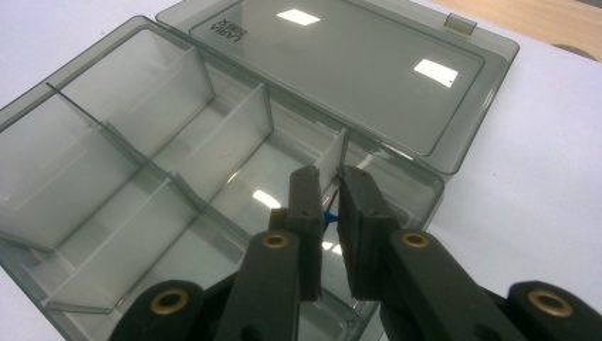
* **sensor-to-pixel (114,27) distance:** 24.2 cm
* **pixel (27,178) depth from viewpoint:** 17.7 cm
* **pixel (27,178) distance from pixel (171,203):** 10.5 cm
* **depth to pixel (171,203):** 14.1 cm
* **distance camera to pixel (328,245):** 16.0 cm
